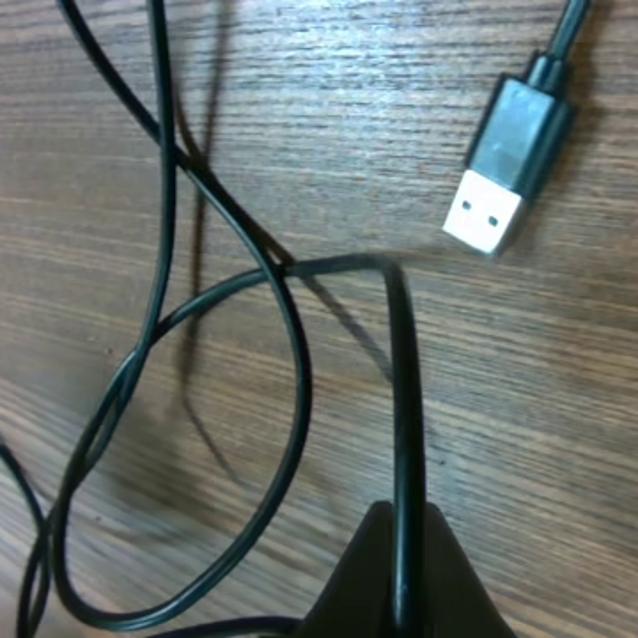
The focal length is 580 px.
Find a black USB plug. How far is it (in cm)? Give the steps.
Position in the image: (529, 114)
Endpoints: (490, 105), (563, 139)
Size in pixels = sqrt((563 - 490)**2 + (139 - 105)**2) = 81 px
Actual size ~ 1.4 cm
Depth = focal length * actual size / size in pixels = 580 * 1.4 / 81 = 10.0 cm
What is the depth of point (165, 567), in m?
0.209
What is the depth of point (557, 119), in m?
0.094
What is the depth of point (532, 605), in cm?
13.2
